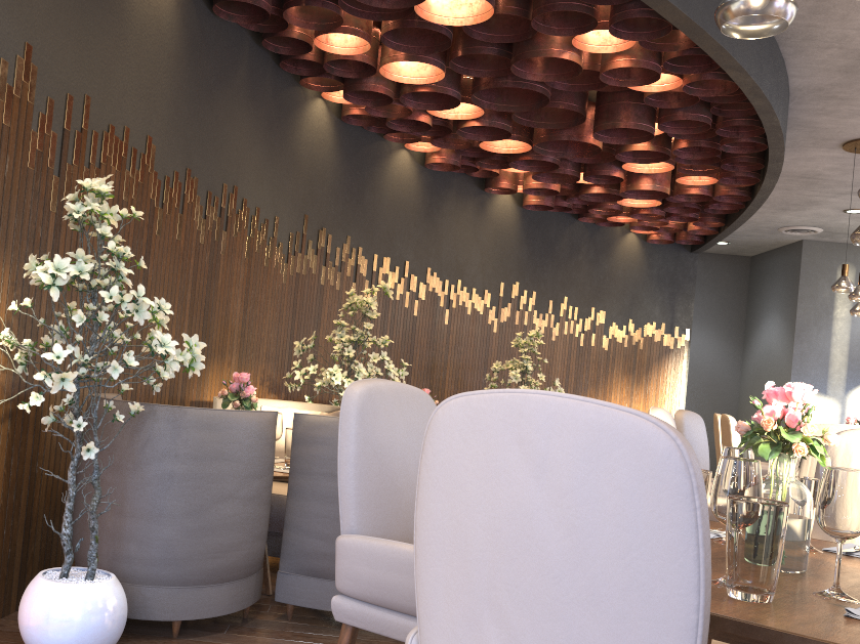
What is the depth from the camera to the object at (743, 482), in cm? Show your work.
Edges: (752, 451), (725, 537)
Actual size across the view ≈ 17.3 cm
Size in pixels = sqrt((752 - 725)^2 + (537 - 451)^2) = 90 px
Focal length ≈ 910 px
Distance = focal length * actual size / size in pixels = 910 * 17.3 / 90 = 174.9 cm
